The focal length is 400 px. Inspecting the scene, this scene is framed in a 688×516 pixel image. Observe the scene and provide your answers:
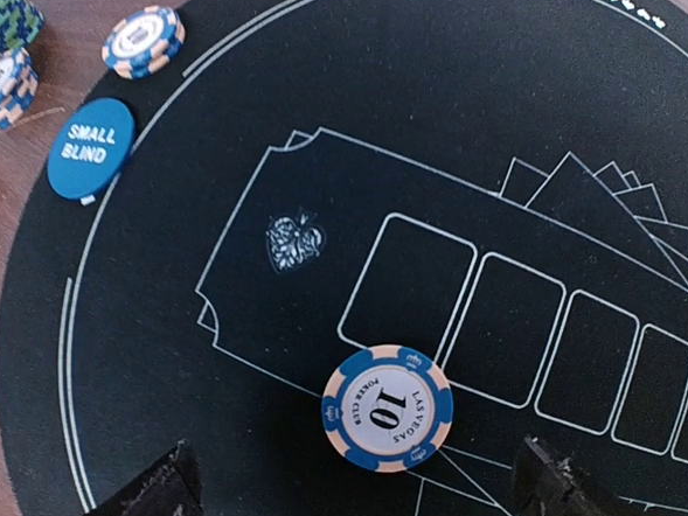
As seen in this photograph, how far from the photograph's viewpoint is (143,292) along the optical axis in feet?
0.431

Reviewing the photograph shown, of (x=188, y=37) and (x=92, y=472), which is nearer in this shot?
(x=92, y=472)

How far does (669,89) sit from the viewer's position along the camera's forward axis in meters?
0.141

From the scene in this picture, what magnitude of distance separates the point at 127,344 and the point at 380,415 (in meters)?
0.092

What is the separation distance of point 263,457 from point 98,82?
18.3 centimetres

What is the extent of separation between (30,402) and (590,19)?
1.051 ft

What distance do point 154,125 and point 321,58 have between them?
0.246ft

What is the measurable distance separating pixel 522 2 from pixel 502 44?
38 millimetres

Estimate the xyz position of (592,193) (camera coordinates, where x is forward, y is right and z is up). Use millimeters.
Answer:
(131, 96, 25)

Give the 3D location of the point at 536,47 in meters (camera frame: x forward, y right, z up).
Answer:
(0.148, 0.087, 0.096)

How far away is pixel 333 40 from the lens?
0.499ft

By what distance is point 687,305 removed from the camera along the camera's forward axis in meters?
0.118

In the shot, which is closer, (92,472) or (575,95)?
(92,472)

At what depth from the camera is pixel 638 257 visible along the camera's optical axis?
124mm

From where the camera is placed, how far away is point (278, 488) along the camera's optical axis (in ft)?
0.374

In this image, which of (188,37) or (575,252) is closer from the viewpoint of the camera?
(575,252)

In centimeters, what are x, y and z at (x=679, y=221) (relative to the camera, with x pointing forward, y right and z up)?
(12.6, 14.2, 1.6)

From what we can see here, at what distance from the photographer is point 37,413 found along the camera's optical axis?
0.401ft

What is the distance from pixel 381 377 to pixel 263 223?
0.065 m

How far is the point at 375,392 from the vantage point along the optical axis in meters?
0.114

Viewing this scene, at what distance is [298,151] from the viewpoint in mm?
140
